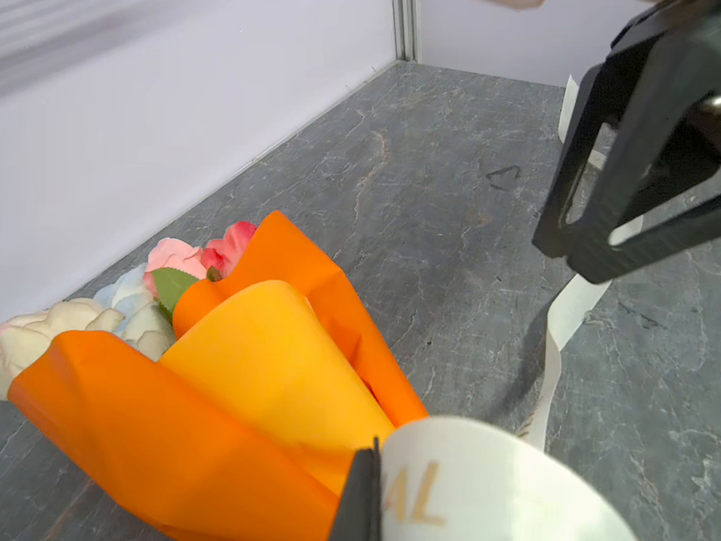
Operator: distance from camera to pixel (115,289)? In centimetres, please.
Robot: 33.1 cm
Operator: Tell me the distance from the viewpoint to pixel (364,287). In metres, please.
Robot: 0.379 m
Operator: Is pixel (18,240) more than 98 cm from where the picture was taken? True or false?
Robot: false
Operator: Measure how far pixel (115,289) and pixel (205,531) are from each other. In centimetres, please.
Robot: 20.1 cm
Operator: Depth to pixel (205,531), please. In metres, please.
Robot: 0.202 m
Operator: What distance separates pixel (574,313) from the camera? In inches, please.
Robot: 13.0 in
